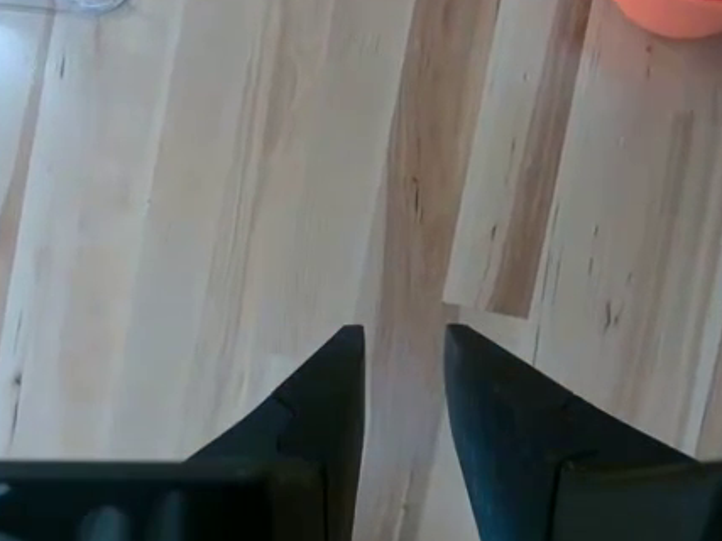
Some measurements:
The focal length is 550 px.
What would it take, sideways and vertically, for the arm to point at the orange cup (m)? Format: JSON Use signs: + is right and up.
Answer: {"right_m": 0.127, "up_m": 0.074}
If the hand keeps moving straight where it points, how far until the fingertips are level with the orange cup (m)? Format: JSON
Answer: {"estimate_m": 0.161}
